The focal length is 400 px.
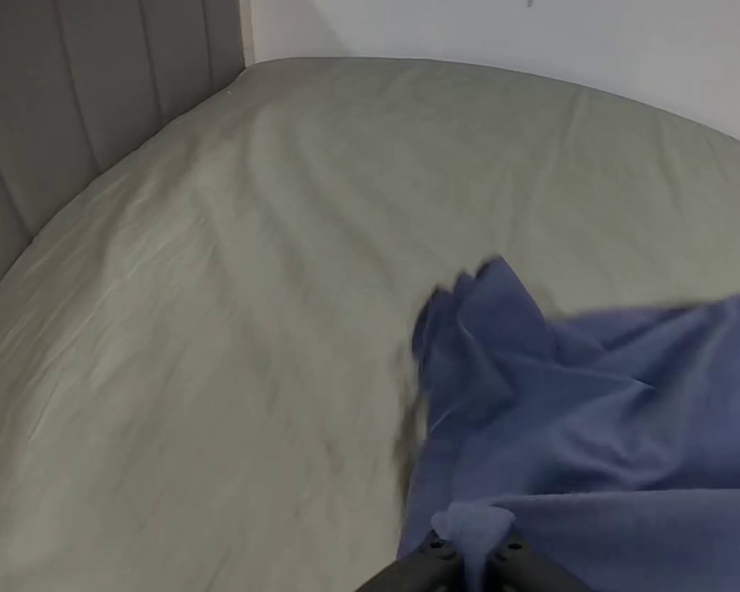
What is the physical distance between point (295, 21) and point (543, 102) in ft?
1.945

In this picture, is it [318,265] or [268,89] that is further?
[268,89]

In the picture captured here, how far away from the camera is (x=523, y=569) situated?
0.066 m

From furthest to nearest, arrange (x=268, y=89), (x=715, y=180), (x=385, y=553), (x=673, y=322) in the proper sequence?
(x=268, y=89) > (x=715, y=180) > (x=673, y=322) > (x=385, y=553)

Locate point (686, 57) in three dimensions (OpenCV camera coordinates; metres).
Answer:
(0.613, -0.551, 0.567)

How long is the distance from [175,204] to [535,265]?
35.6 cm

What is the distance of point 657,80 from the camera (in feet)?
2.071

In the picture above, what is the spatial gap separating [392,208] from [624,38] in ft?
2.329

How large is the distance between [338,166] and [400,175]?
6.8cm

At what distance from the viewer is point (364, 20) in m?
0.754

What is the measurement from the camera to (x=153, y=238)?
35.4 cm

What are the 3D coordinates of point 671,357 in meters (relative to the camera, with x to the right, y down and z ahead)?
(0.195, 0.036, 0.206)

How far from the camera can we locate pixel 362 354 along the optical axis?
243 mm

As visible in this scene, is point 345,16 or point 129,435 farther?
point 345,16

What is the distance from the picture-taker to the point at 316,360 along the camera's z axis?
24.3 cm

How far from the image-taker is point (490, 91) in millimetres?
593

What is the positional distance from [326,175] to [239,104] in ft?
1.106

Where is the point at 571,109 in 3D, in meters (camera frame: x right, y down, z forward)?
(0.306, -0.320, 0.556)

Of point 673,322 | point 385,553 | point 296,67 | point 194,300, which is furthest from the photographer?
point 296,67

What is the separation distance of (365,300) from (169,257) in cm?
18.7

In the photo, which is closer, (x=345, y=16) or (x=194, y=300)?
(x=194, y=300)

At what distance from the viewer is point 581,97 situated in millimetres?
617

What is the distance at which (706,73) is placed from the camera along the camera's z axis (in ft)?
1.860
